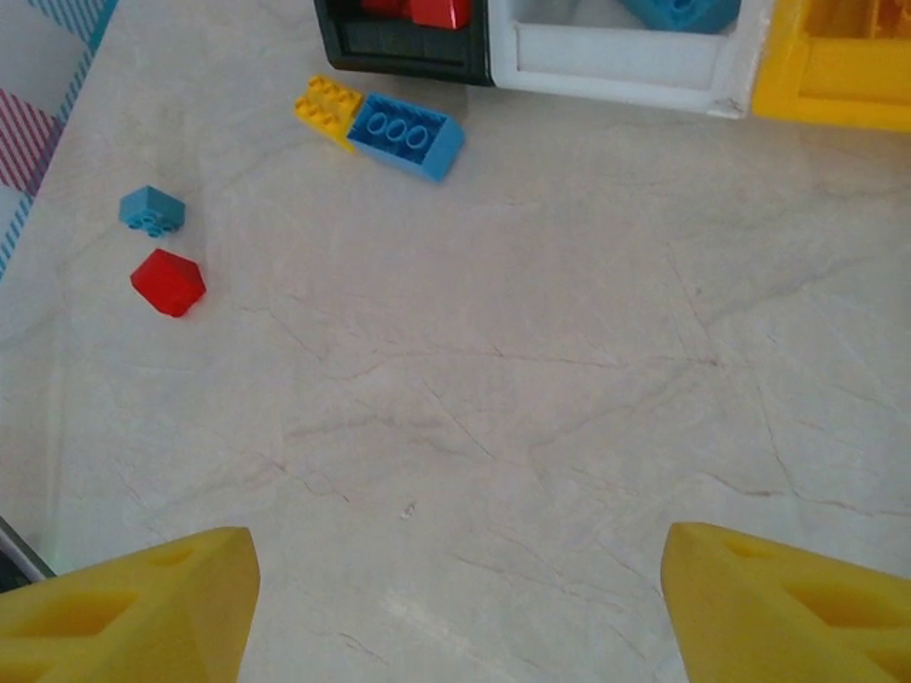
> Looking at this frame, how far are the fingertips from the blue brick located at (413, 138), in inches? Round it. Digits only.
10
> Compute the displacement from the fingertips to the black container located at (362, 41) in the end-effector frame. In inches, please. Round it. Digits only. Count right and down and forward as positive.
[-2, -3, 12]
